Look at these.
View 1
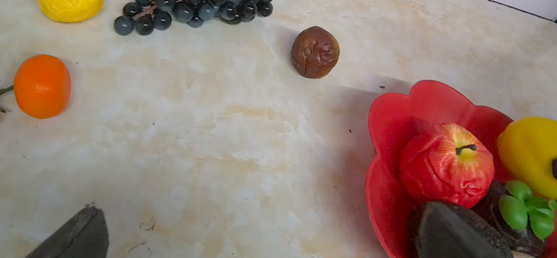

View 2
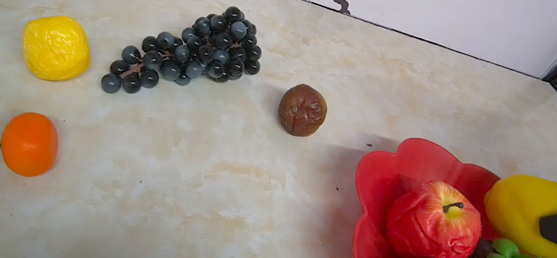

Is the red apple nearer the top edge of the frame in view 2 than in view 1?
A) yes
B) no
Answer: B
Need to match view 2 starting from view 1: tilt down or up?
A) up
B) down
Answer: A
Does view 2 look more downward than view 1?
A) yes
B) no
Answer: B
